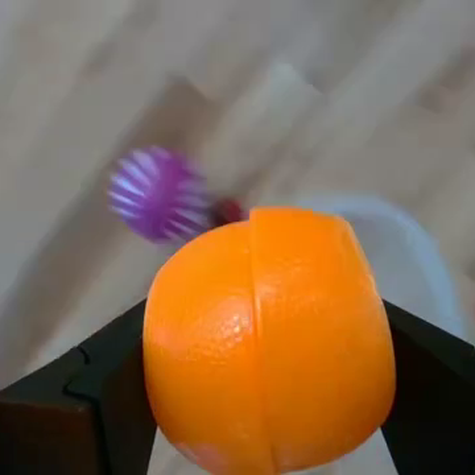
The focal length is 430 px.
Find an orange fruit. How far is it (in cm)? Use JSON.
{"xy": [271, 363], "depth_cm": 6.9}
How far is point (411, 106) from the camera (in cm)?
27.8
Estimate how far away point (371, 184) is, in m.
0.291
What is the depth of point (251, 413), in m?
0.069
